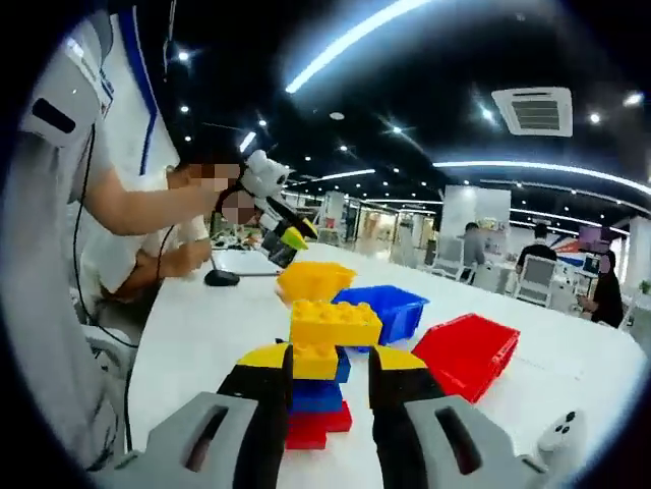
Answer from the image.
Operator: Using depth, how far is point (x=502, y=289) from point (x=427, y=418)? A rough figure will do.
Robot: 11 ft
Operator: In this image, is point (x=427, y=418) over 0.3 ft away from the camera?
Robot: no
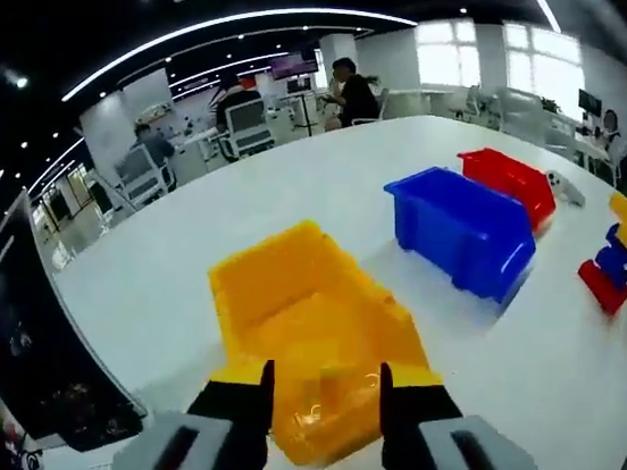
Operator: Using depth, how far is point (x=473, y=208) from point (x=502, y=131)? A rough figure will do.
Robot: 6 ft
Operator: In this image, is point (x=293, y=275) over 1.9 ft away from the camera?
Robot: no
